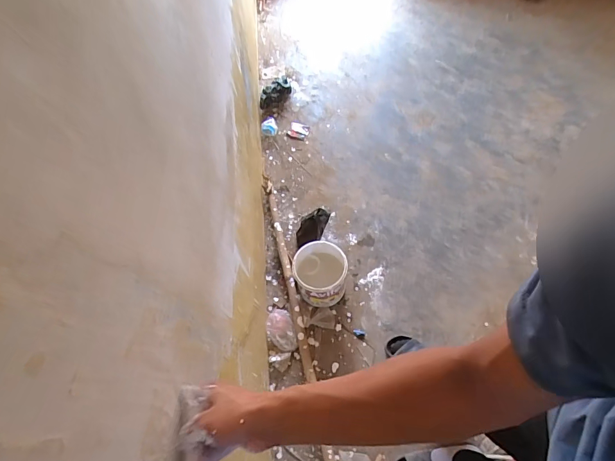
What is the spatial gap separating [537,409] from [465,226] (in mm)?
1236

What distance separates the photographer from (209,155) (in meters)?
0.827

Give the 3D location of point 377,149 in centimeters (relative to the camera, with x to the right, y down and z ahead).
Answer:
(31.5, -36.8, 166.6)

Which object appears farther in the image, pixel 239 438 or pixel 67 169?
pixel 239 438

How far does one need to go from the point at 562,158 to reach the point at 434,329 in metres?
0.999

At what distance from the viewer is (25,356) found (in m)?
0.257

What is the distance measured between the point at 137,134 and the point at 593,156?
72.52 inches

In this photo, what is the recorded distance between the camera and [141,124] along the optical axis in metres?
0.496

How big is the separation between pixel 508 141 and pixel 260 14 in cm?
147.0

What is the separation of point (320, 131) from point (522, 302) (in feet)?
5.002

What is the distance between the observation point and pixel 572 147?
1635 millimetres

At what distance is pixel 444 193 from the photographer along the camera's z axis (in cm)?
154.6

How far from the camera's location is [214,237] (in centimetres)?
78.3

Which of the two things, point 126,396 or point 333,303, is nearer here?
point 126,396

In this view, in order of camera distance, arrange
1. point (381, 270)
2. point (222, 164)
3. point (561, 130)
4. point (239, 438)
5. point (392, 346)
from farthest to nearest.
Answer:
1. point (561, 130)
2. point (381, 270)
3. point (392, 346)
4. point (222, 164)
5. point (239, 438)

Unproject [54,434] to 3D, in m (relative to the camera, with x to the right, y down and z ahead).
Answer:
(-0.188, 0.152, 0.274)

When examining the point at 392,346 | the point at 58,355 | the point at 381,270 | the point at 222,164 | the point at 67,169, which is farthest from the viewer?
the point at 381,270

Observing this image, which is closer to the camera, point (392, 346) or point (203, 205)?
point (203, 205)

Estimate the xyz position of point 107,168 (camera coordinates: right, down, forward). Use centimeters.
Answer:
(-21.5, -6.7, 39.5)

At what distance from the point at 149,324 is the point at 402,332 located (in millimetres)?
1023

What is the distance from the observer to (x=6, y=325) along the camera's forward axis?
24.3 centimetres

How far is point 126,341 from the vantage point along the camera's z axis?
38.4 cm

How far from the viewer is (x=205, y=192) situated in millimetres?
772
